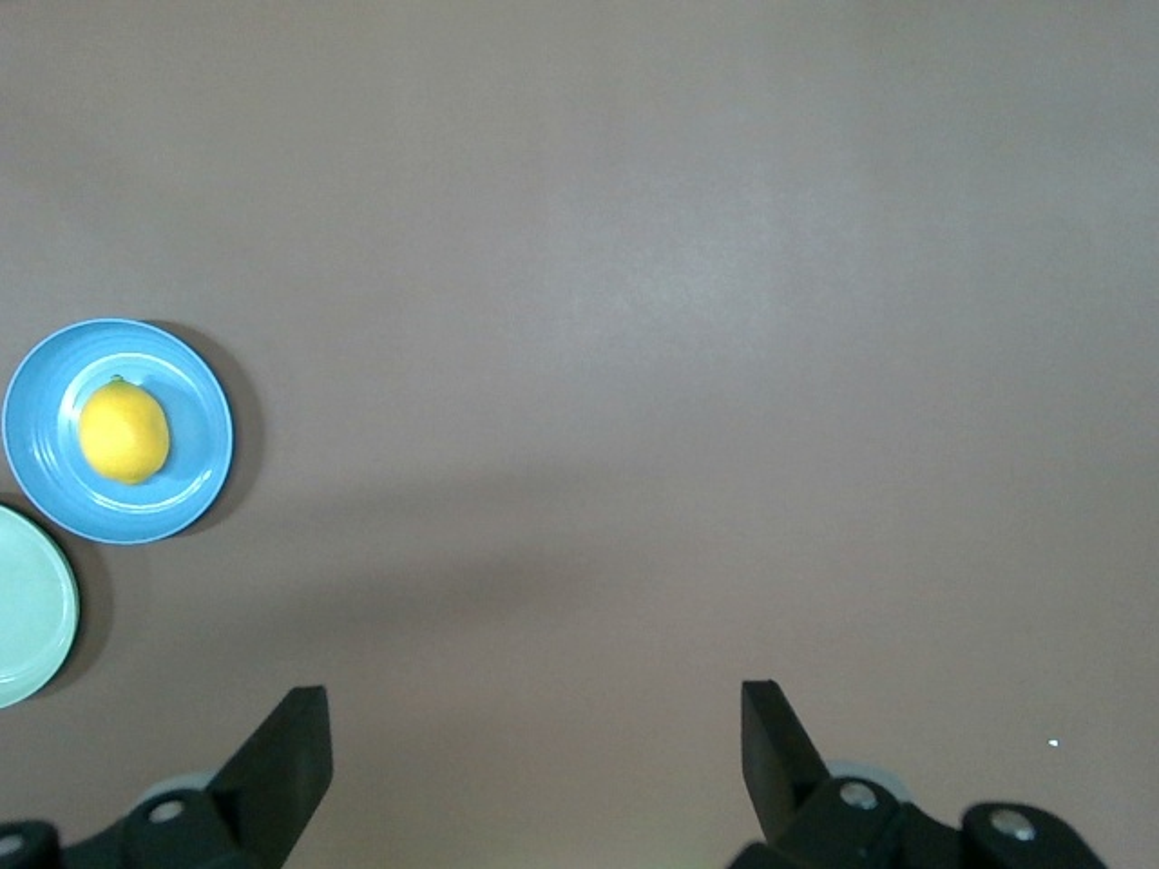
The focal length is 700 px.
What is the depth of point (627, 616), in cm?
64.9
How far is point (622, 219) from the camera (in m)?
0.613
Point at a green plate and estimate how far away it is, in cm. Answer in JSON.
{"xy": [38, 587], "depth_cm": 63.1}
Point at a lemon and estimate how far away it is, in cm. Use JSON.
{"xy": [122, 426], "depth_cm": 56.9}
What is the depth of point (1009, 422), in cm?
63.3
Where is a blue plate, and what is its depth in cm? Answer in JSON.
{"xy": [86, 353], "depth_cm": 60.5}
